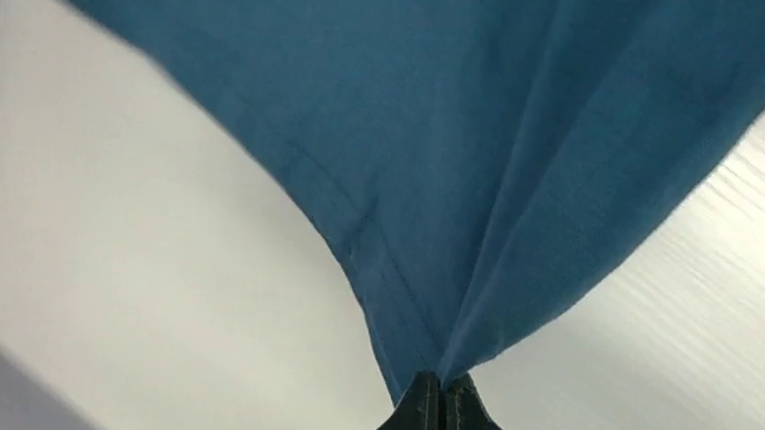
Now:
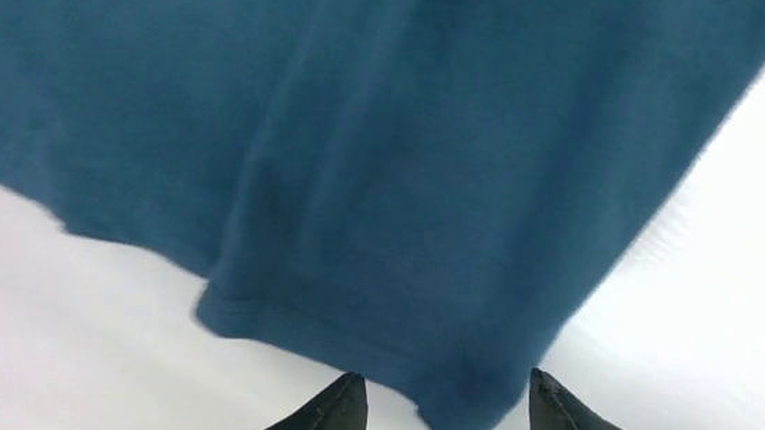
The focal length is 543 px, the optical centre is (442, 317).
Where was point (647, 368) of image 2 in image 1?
[629, 321]
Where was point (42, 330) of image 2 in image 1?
[172, 281]
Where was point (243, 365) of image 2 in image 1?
[318, 312]
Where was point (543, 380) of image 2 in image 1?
on the gripper
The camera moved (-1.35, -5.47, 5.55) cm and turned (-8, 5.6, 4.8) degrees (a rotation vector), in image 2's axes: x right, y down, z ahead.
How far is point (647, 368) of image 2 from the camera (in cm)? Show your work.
Match in image 1: (629, 321)
Lens distortion: small
With the camera's turn undone = (629, 321) rotated by (8, -5.6, -4.8) degrees = (570, 232)
Disparity in y = 232 − 368 = -136 px
Pixels from centre = 232 − 317 = -85 px
Depth = (focal length × move down − pixels from centre × move ahead) / disparity = (543 × (-5.47) − (-85) × 5.55) / (-136) = (-2970.21 − (-471.75)) / (-136) = -2498.46 / (-136) = 18.4 cm
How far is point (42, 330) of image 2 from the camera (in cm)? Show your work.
Match in image 1: (172, 281)
Lens distortion: small
With the camera's turn undone = (172, 281) rotated by (8, -5.6, -4.8) degrees = (91, 226)
Disparity in y = 226 − 330 = -104 px
Pixels from centre = 226 − 317 = -91 px
Depth = (focal length × move down − pixels from centre × move ahead) / disparity = (543 × (-5.47) − (-91) × 5.55) / (-104) = (-2970.21 − (-505.05)) / (-104) = -2465.16 / (-104) = 23.7 cm
